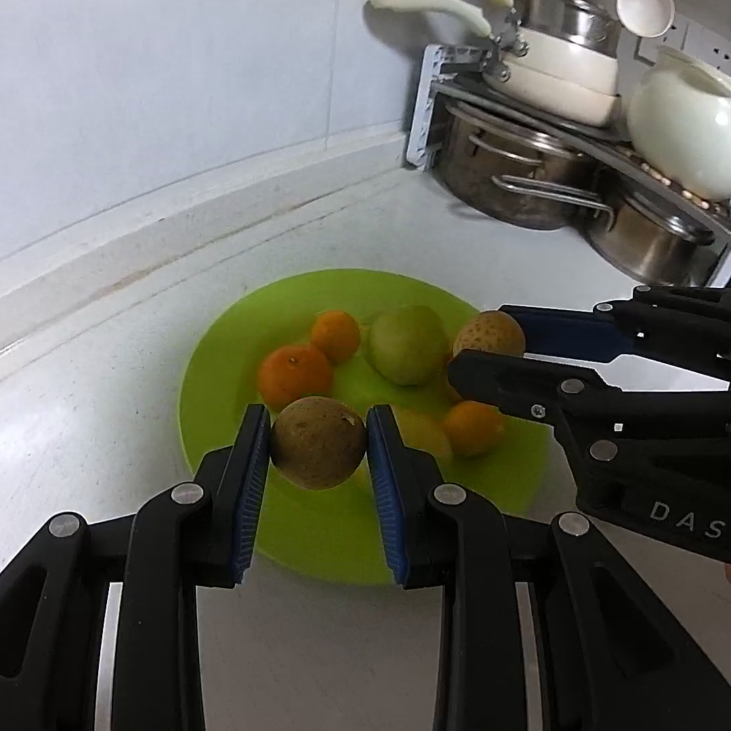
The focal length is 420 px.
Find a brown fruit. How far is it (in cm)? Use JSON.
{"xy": [316, 438], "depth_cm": 10.7}
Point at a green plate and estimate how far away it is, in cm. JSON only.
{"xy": [324, 533], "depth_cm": 18.0}
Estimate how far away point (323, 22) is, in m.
0.320
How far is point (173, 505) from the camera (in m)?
0.073
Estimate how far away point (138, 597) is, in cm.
4.9
